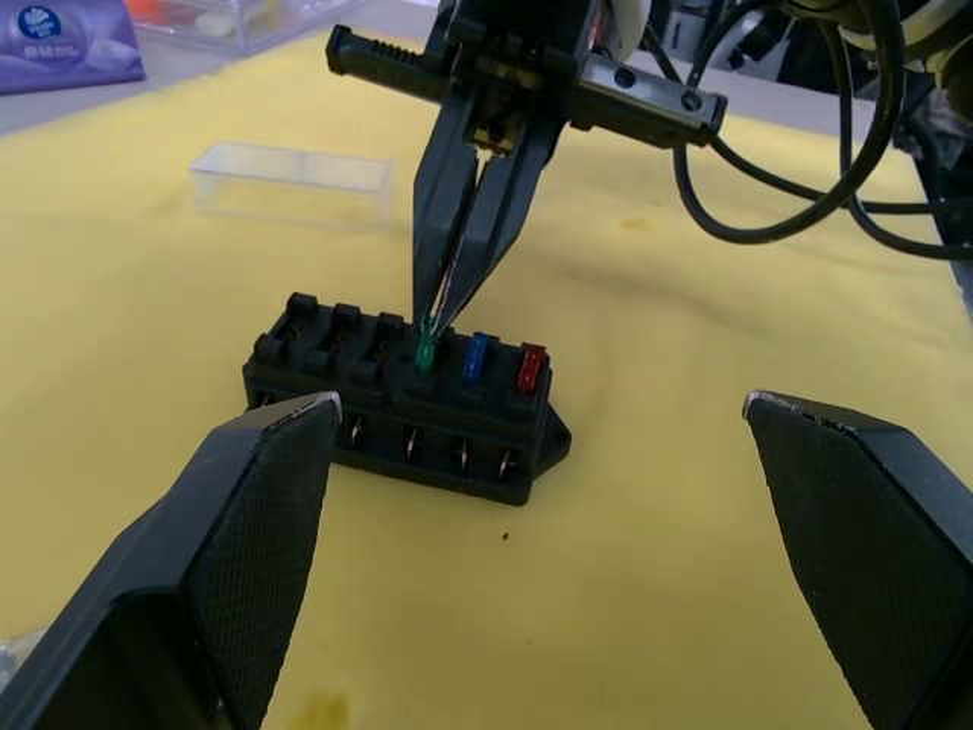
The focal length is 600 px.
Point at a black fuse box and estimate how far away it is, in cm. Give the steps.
Position in the image: (447, 429)
Endpoints: (248, 361), (571, 436)
Apparent size = √((571 − 248)² + (436 − 361)²) = 332 px
Physical size ≈ 10.5 cm
Distance = focal length × physical size ÷ apparent size = 600 × 10.5 ÷ 332 = 19.0 cm
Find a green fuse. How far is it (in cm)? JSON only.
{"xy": [427, 345], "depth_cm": 17.8}
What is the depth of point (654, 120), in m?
0.17
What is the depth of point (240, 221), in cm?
28.9
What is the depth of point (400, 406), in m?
0.18
